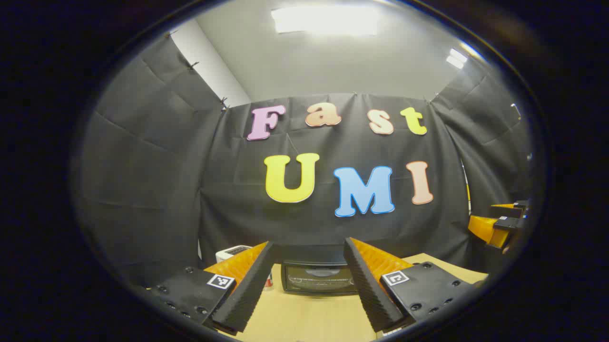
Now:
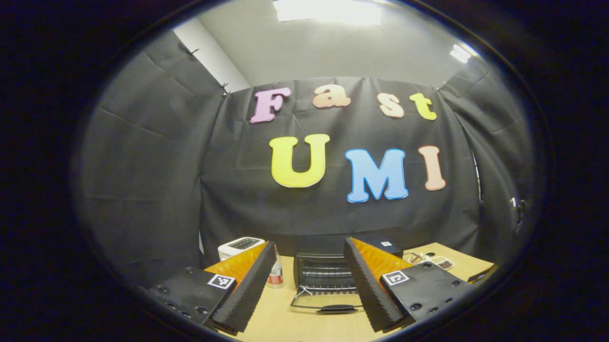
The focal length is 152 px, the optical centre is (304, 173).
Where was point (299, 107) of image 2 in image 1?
[293, 125]
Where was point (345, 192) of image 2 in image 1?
[333, 207]
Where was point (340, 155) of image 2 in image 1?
[329, 172]
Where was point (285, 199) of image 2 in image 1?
[278, 212]
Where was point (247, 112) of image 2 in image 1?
[244, 129]
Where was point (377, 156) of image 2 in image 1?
[364, 173]
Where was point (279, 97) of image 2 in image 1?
[274, 115]
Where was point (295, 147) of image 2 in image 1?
[287, 165]
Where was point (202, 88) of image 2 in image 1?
[202, 103]
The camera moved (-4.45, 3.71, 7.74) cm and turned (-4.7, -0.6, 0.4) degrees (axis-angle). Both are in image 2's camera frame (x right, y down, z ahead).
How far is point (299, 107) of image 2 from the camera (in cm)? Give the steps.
Match in image 1: (293, 125)
Lens distortion: too large to triangulate
Estimated depth: about 101.8 cm
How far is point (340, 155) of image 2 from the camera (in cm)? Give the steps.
Match in image 1: (329, 172)
Lens distortion: small
Without the rotation = (329, 172) rotated by (4.7, 0.6, -0.4) degrees = (331, 159)
Disparity in x = 331 - 340 = -9 px, too small to triangulate
Estimated depth: about 85.4 cm
